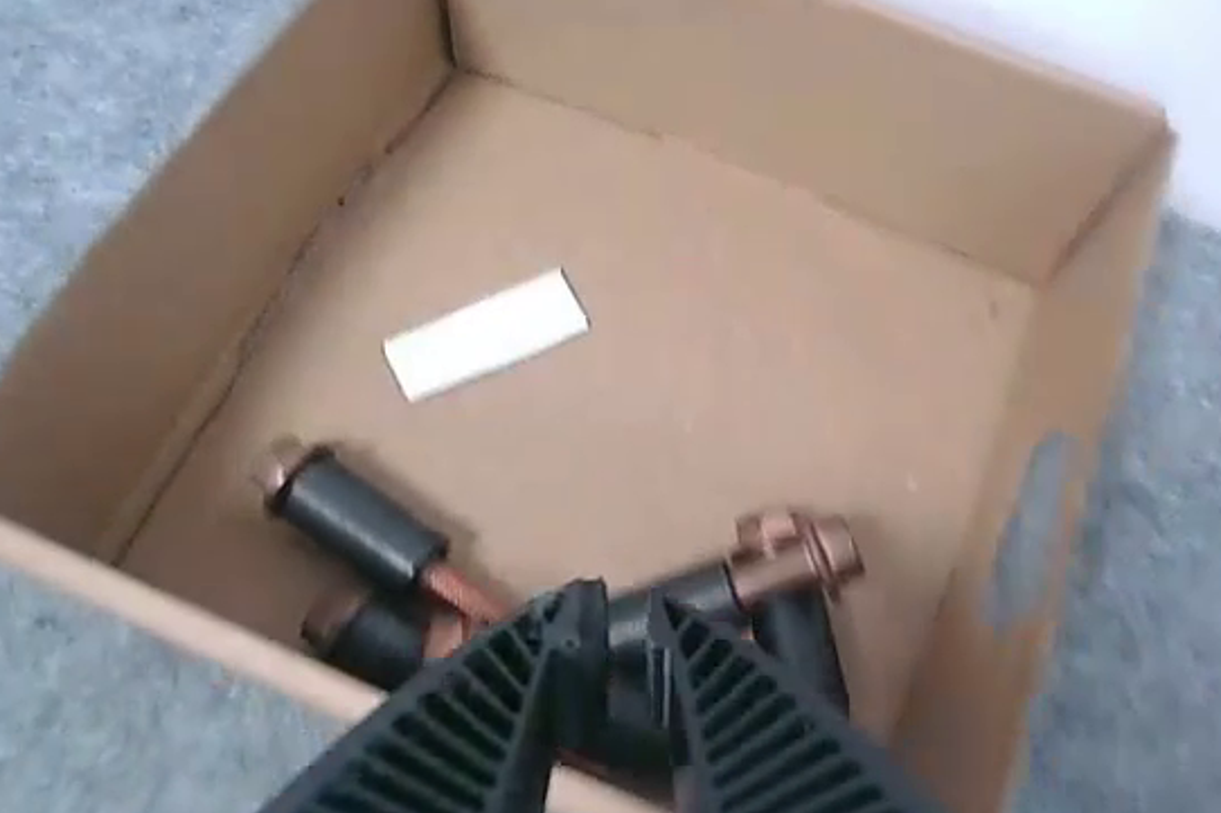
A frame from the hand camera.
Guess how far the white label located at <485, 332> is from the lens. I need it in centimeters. 27 centimeters from the camera.
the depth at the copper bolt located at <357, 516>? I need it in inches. 9 inches or so.
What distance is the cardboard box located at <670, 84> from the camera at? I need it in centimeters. About 28 centimeters from the camera.
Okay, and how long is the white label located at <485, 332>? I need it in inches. close to 2 inches
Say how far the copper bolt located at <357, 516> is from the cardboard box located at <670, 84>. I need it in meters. Close to 0.15 meters.
